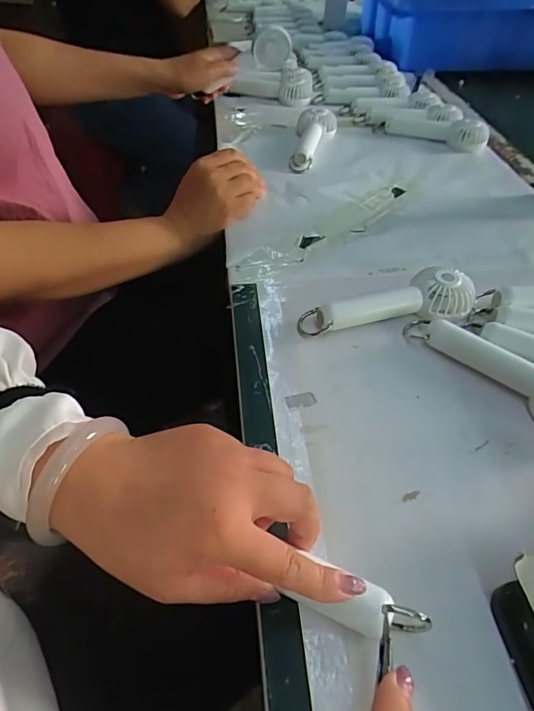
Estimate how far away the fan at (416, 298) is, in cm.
40.4
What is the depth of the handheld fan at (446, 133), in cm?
69.0
